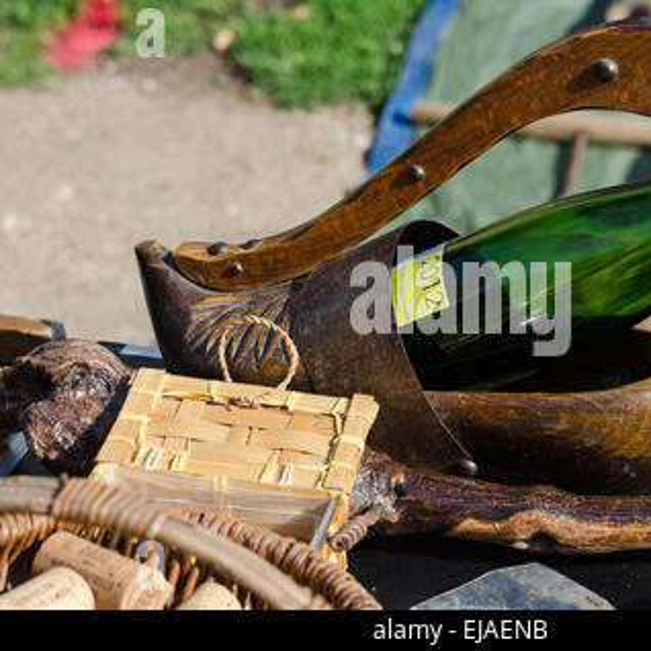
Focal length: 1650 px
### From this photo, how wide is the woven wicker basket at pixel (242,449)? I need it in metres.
0.119 metres

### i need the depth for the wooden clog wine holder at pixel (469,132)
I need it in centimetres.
82.9 centimetres

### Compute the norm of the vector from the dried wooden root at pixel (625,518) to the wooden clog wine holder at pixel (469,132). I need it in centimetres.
20.7 centimetres

